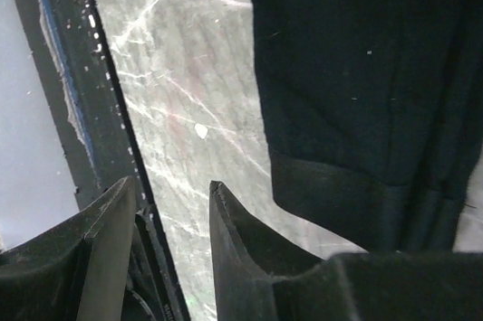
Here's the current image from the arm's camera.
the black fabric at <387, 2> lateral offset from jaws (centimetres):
7.3 to the right
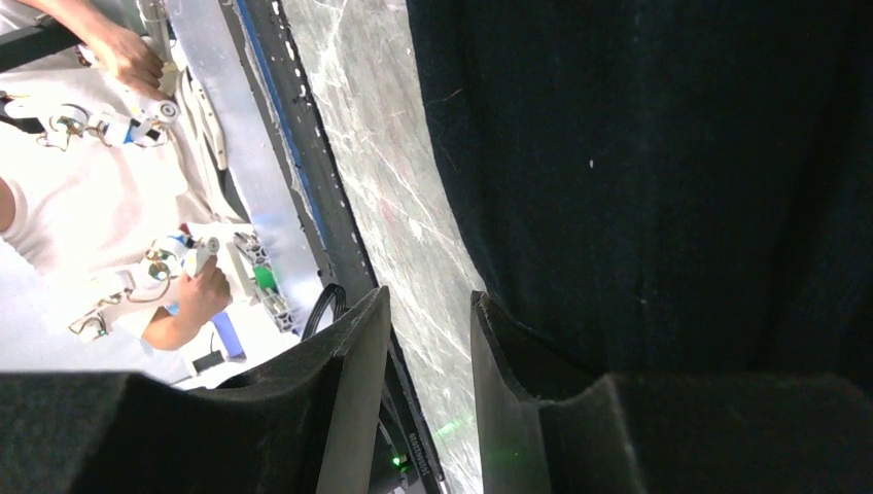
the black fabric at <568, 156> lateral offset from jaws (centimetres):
3.1 to the right
